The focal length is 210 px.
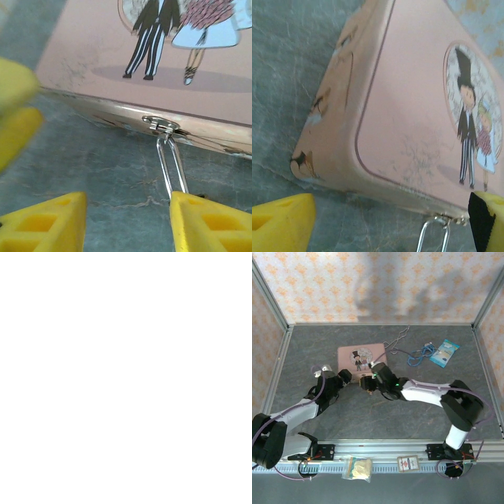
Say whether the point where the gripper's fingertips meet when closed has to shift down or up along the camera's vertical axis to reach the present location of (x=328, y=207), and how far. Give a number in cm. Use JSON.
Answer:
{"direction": "down", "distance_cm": 3.0}

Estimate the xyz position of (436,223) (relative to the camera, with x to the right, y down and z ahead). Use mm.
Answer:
(71, 119, 246)

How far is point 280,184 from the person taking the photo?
0.147 metres

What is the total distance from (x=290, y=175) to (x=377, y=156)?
8.6 cm

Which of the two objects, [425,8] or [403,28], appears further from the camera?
[425,8]

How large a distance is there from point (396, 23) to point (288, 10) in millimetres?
105

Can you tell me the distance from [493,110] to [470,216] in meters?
0.159

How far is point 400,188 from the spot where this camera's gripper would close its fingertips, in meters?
0.013

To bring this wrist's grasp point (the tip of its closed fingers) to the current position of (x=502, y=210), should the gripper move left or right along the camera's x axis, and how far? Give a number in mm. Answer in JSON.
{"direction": "right", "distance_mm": 37}

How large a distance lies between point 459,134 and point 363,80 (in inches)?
3.57

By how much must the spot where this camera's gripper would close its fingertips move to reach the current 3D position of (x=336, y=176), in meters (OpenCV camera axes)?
(-0.027, -0.009, 0.013)

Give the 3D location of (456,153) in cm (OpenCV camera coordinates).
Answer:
(5.6, 2.0, 14.6)

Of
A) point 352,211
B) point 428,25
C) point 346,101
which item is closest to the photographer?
point 346,101

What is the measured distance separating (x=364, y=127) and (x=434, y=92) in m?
0.070

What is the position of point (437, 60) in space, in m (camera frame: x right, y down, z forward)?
(0.046, -0.050, 0.155)

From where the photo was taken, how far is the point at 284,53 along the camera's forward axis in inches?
6.63

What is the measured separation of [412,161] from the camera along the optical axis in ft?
0.375

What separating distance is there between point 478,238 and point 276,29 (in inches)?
7.64

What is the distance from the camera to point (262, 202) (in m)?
0.138

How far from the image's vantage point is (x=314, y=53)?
0.186 m

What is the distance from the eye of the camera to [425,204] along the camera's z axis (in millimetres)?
132

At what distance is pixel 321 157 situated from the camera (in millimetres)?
110

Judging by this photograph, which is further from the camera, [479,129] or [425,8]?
[479,129]

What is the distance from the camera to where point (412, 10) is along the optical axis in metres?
0.146

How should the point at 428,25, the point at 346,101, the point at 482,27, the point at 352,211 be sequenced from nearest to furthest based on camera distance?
the point at 346,101 → the point at 428,25 → the point at 352,211 → the point at 482,27

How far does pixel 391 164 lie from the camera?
0.341 ft

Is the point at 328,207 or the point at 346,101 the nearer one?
the point at 346,101
